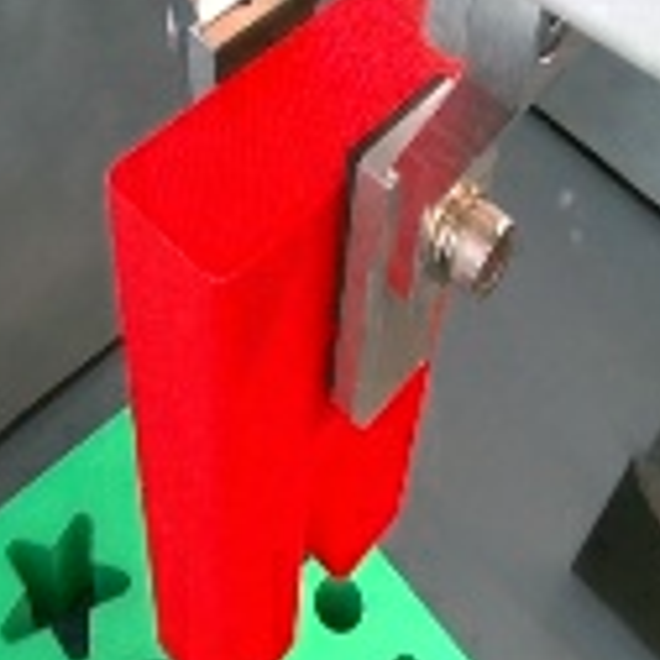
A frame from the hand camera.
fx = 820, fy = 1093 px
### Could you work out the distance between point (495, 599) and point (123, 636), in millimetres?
Just about 197 millimetres.

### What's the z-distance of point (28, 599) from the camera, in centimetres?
I'd say 36.7 centimetres.

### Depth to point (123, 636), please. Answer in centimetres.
Roughly 33.2 centimetres.

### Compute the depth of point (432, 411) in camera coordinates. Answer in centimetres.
About 48.9 centimetres from the camera.

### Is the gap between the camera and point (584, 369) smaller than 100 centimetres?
Yes.

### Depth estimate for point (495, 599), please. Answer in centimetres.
Around 42.6 centimetres.

